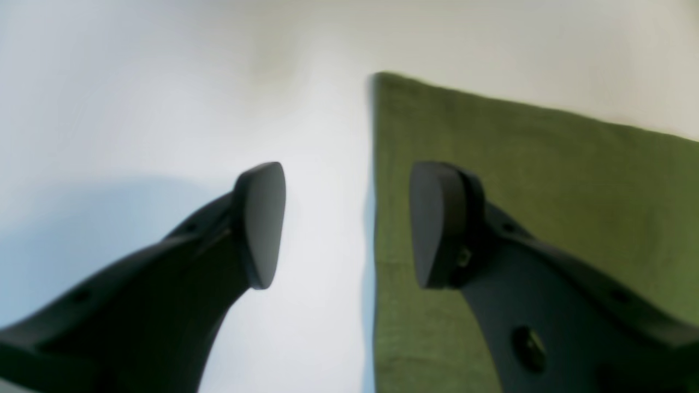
[request] Depth of the spot at pixel (x=367, y=279) from the viewer? Answer in millimetres.
[reply] 170 mm
[request] Please report the distance between the lens and the spot at pixel (x=542, y=204). Answer in millimetres.
[reply] 200 mm
[request] Which is at less depth: the spot at pixel (x=604, y=125) or the spot at pixel (x=425, y=152)?
[reply] The spot at pixel (x=425, y=152)
[request] What depth does the camera see the spot at pixel (x=653, y=213) at? Answer in millimetres.
[reply] 221 mm
[request] Figure out whether the spot at pixel (x=291, y=195) or the spot at pixel (x=195, y=274) is nearer the camera.
[reply] The spot at pixel (x=195, y=274)
[request] What's the straight distance from the spot at pixel (x=195, y=274) over to the spot at pixel (x=542, y=204)? Answer in millimetres.
[reply] 210 mm
[request] Distance of the spot at pixel (x=367, y=279) relative to the spot at pixel (x=604, y=125)? Answer in millimetres.
[reply] 213 mm
